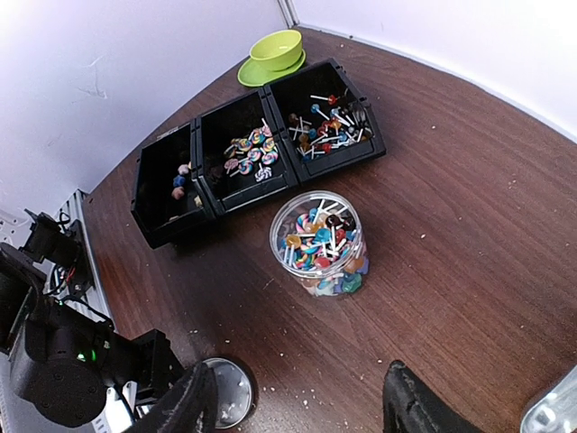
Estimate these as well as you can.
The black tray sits 0.419 m from the camera.
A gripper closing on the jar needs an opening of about 0.086 m.
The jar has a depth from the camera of 0.293 m.
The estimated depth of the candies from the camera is 0.295 m.
